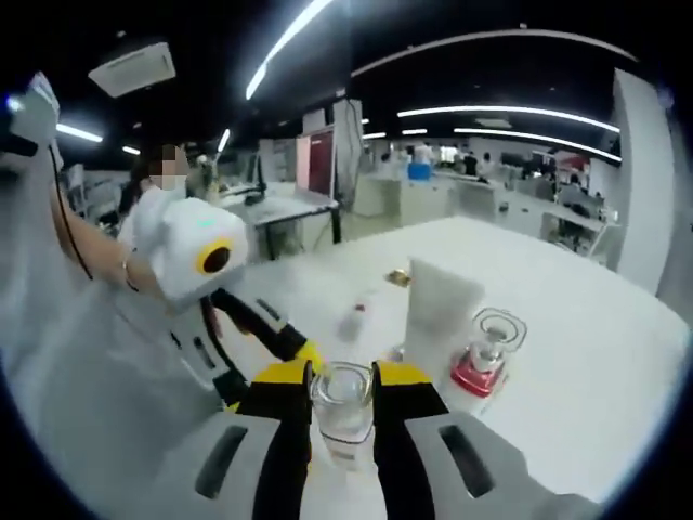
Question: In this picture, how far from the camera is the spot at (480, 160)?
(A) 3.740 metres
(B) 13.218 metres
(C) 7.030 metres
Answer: A

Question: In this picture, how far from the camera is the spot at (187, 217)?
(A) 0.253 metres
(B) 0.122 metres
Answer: B

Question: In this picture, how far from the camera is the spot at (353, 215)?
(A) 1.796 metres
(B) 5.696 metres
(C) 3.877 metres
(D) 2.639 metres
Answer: C

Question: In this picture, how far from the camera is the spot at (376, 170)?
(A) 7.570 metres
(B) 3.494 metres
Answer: B

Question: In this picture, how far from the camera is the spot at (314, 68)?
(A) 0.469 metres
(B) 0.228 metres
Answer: A

